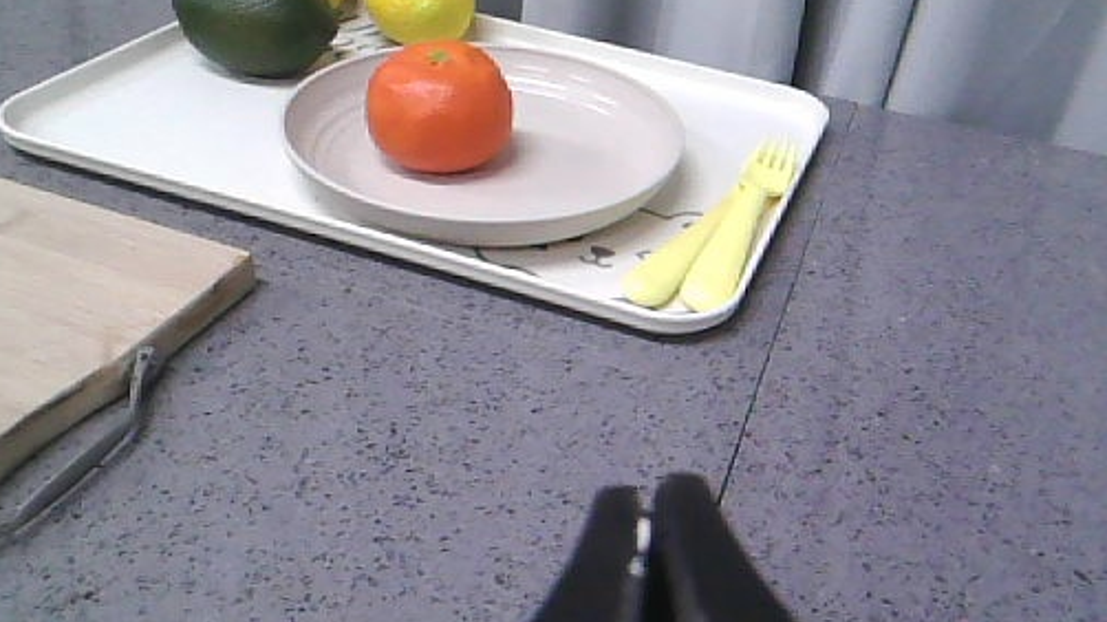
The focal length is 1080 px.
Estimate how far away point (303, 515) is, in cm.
35.3
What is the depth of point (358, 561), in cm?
34.0
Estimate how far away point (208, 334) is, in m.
0.426
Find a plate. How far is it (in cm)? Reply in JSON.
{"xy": [594, 148], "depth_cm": 58.8}
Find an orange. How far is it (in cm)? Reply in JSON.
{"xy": [437, 98], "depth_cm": 50.6}
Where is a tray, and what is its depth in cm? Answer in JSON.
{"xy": [148, 115], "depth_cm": 56.8}
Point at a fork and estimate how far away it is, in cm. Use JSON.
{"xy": [711, 281], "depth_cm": 47.1}
